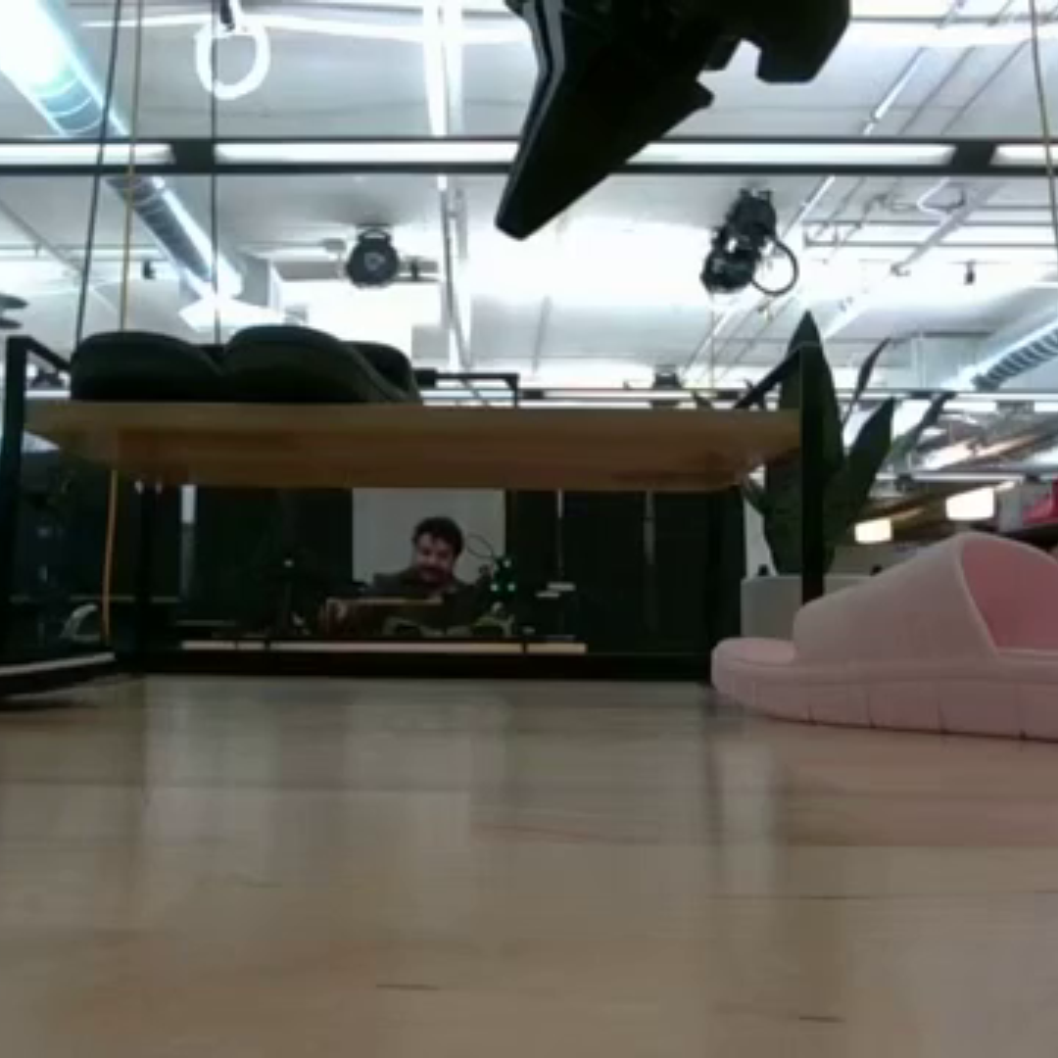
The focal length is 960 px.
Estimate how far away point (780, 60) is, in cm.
26.3
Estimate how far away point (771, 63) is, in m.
0.268
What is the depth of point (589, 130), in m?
0.318
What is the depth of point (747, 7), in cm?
23.7
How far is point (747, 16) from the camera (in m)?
0.238
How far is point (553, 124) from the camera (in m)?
0.315
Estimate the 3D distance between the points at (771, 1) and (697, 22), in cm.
5.5
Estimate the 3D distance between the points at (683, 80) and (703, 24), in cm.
1.6
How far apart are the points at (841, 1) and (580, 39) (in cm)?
8.6
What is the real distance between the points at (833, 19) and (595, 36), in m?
0.082
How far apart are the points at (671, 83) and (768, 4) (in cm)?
6.6
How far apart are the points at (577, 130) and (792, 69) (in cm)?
8.4
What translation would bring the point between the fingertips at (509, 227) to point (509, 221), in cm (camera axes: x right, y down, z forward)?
0.0, 0.0, -0.6
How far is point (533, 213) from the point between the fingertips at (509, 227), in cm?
1.1
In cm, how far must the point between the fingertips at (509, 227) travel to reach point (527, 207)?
1.2
